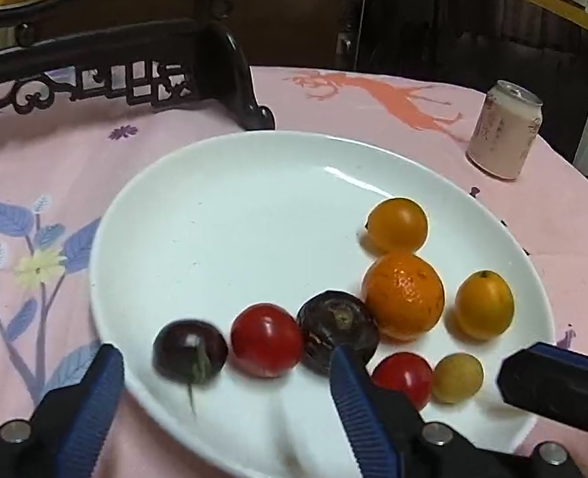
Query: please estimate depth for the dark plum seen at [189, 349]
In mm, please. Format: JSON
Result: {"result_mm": 159}
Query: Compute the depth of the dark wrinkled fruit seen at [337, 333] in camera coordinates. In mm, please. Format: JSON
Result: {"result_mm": 183}
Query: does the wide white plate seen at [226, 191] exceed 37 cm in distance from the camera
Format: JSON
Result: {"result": false}
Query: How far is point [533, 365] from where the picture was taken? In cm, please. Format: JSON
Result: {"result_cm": 12.0}
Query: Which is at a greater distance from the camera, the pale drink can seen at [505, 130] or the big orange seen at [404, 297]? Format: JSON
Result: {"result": "pale drink can"}
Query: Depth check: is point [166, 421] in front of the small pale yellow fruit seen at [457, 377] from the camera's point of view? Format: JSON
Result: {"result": true}
